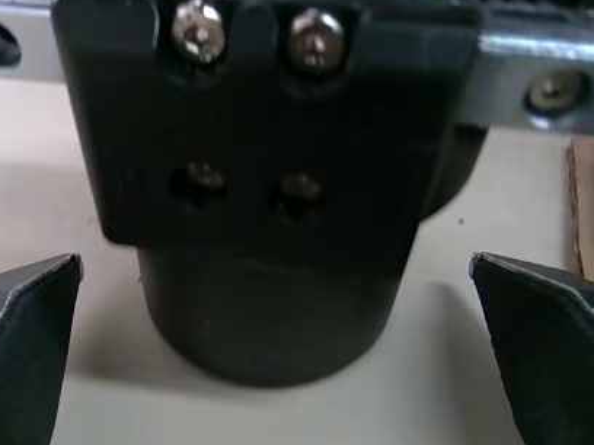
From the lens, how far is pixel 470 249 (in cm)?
12.0

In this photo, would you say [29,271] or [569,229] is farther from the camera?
[569,229]

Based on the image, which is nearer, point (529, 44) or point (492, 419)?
point (529, 44)

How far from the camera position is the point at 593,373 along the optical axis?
0.071m

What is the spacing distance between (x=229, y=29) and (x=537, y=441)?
0.068 meters

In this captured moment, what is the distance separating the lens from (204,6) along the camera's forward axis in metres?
0.049

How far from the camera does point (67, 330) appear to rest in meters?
0.088

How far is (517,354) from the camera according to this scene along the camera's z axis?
8.9cm

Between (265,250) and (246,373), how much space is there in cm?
3.6

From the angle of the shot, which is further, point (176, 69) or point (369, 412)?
point (369, 412)

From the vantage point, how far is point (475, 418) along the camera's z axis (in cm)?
9.3

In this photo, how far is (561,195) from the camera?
13.4cm

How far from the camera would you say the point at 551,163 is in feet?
0.466

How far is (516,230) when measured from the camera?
125mm

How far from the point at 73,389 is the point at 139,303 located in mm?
20

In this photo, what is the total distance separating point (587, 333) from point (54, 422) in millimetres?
72

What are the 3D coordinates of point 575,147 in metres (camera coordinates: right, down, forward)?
(0.064, -0.017, 0.142)

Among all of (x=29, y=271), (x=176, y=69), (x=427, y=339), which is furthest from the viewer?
(x=427, y=339)

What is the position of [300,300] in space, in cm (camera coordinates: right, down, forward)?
(0.0, 1.0, 7.7)

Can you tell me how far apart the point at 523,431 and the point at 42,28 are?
83mm

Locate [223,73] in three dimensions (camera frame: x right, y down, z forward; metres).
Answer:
(-0.007, -0.013, 0.051)

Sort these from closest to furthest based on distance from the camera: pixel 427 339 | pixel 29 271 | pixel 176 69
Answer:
1. pixel 176 69
2. pixel 29 271
3. pixel 427 339

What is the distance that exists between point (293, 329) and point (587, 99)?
45mm
